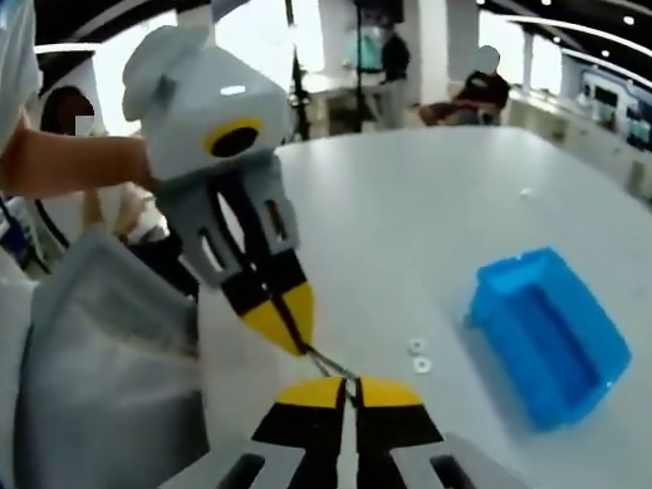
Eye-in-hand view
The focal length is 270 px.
Prompt: At what distance from the camera does the surface at (559, 233) appear?
Response: About 32.5 cm.

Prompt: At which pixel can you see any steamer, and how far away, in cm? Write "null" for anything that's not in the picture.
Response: null

Prompt: Give a pixel on any container, and its distance along the optical axis in cm. Write "null" for anything that's not in the picture.
Response: (547, 332), 20.4 cm

Prompt: Find the real distance, not the image one, between the surface at (423, 233) and the surface at (465, 138).
Response: About 52.4 cm.

